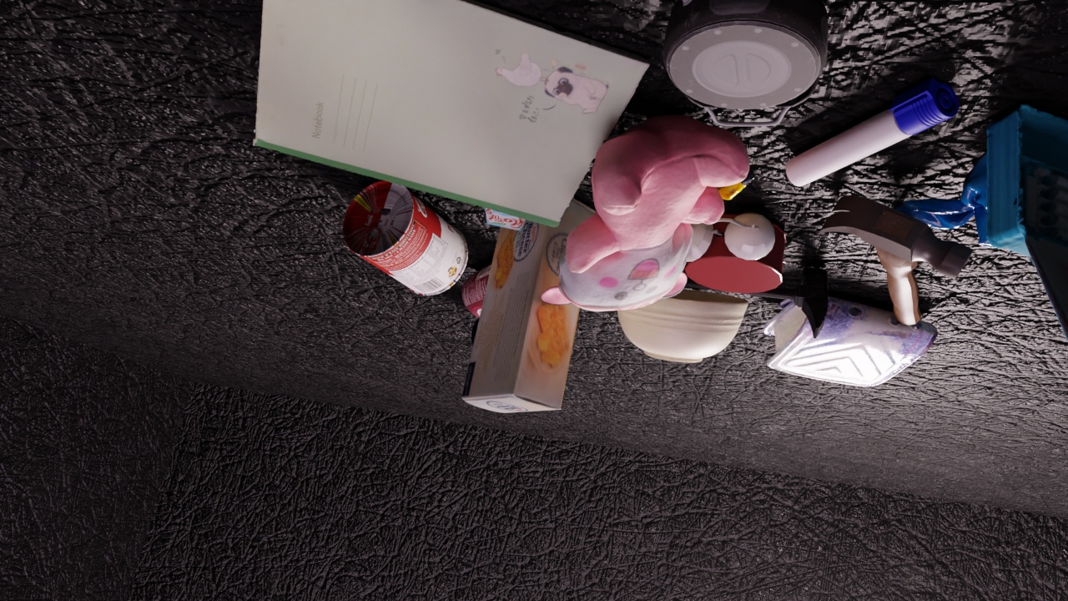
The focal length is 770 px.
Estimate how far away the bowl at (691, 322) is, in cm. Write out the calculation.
Edge pixels: (628, 339), (747, 301)
Actual size parallel to the image plane ≈ 14.4 cm
Size in the image = √((747 - 628)² + (339 - 301)²) = 125 px
Depth = focal length · actual size / size in the image = 770 · 14.4 / 125 = 88.7 cm
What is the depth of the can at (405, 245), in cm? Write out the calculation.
Edge pixels: (351, 202), (462, 274)
Actual size parallel to the image plane ≈ 14.3 cm
Size in the image = √((462 - 351)² + (274 - 202)²) = 132 px
Depth = focal length · actual size / size in the image = 770 · 14.3 / 132 = 83.4 cm
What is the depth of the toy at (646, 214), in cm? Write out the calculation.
Edge pixels: (689, 118), (614, 311)
Actual size parallel to the image plane ≈ 17.1 cm
Size in the image = √((689 - 614)² + (311 - 118)²) = 207 px
Depth = focal length · actual size / size in the image = 770 · 17.1 / 207 = 63.6 cm
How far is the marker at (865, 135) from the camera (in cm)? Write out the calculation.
Edge pixels: (786, 176), (954, 92)
Actual size parallel to the image plane ≈ 13.3 cm
Size in the image = √((954 - 786)² + (176 - 92)²) = 188 px
Depth = focal length · actual size / size in the image = 770 · 13.3 / 188 = 54.5 cm
